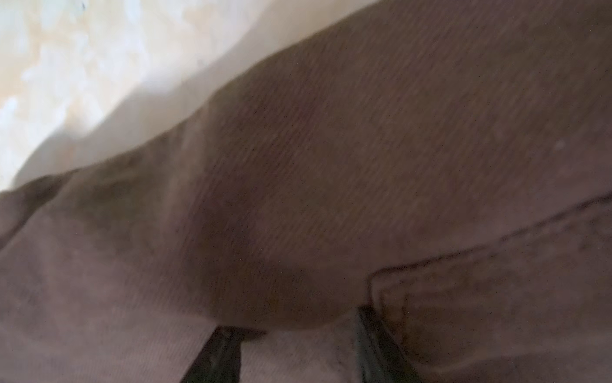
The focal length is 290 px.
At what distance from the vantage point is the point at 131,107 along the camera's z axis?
107 millimetres

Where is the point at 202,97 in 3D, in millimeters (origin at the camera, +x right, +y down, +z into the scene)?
(-37, -31, 101)

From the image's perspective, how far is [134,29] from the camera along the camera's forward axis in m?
0.101

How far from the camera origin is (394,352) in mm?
78

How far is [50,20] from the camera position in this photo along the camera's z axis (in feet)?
0.353

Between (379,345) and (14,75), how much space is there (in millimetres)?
170

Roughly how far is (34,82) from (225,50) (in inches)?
3.48

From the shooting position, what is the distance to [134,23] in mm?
101

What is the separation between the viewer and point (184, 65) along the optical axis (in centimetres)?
10.0

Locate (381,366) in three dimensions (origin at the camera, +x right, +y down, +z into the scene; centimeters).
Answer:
(1.8, 3.9, 7.4)

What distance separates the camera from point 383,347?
0.261 ft

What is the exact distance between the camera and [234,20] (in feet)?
0.306

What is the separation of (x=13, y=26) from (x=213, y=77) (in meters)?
0.094

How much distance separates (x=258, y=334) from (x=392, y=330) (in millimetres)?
43

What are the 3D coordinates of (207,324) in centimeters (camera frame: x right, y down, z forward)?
(-3.2, 4.0, 9.7)

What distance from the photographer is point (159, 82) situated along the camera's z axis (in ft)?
0.338

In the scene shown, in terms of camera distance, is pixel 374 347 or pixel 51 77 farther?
pixel 51 77

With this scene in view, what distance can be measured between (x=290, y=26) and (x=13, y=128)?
0.426 feet

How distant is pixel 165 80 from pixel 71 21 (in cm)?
4.7
